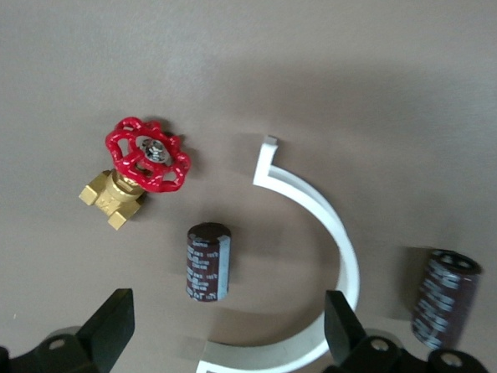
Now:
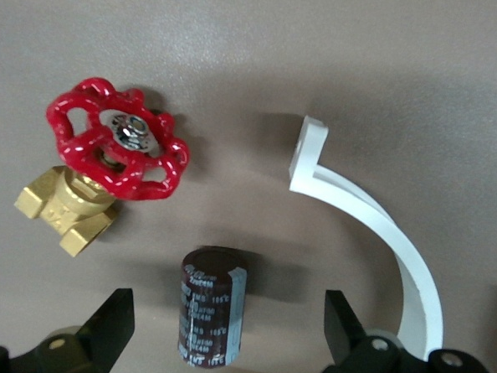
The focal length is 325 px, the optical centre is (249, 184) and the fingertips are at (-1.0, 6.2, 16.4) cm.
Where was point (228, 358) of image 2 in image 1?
[219, 295]
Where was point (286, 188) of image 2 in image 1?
[251, 182]
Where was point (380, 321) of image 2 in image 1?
[324, 273]
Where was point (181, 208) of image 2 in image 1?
[186, 196]
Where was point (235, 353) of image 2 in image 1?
[224, 292]
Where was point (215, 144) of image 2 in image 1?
[207, 154]
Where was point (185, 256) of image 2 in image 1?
[189, 228]
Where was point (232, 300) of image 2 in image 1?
[220, 256]
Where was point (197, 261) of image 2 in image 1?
[197, 231]
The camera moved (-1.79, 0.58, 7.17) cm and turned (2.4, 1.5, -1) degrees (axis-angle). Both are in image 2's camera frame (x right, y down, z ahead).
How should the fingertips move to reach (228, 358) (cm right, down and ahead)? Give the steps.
Match in image 1: (219, 295)
Lens distortion: small
Corrected for the turn = (219, 295) rotated by (-2.4, -1.5, 1) degrees = (208, 310)
Shift in y = 310 - 358 = -48 px
Pixels from centre = 310 - 184 = 126 px
Depth = (focal length * move down - pixels from centre * move ahead) / shift = (325 * 0.58 - 126 * 7.17) / (-48) = (188.5 - 903.42) / (-48) = -714.92 / (-48) = 14.9 cm
Right of the camera = (x - centre x) * depth / focal length = (228 - 249) * 14.9 / 325 = -1.0 cm
Down from the camera = (y - centre y) * depth / focal length = (358 - 184) * 14.9 / 325 = 8.0 cm
Offset = (right, down, depth) - fingertips = (-1.0, 8.0, 14.9) - (-1.0, 6.2, 16.4) = (0.0, 1.8, -1.5) cm
Between the fingers? maybe
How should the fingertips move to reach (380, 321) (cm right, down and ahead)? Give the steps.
Match in image 1: (324, 273)
Lens distortion: small
Corrected for the turn = (324, 273) rotated by (-2.4, -1.5, 1) degrees = (314, 289)
Shift in x = 314 - 380 = -66 px
Pixels from centre = 314 - 249 = 65 px
Depth = (focal length * move right - pixels from centre * move ahead) / shift = (325 * (-1.79) - 65 * 7.17) / (-66) = (-581.75 - 466.05) / (-66) = -1047.8 / (-66) = 15.9 cm
Right of the camera = (x - centre x) * depth / focal length = (380 - 249) * 15.9 / 325 = 6.4 cm
Down from the camera = (y - centre y) * depth / focal length = (321 - 184) * 15.9 / 325 = 6.7 cm
Offset = (right, down, depth) - fingertips = (6.4, 6.7, 15.9) - (-1.0, 6.2, 16.4) = (7.4, 0.5, -0.5) cm
Between the fingers? no
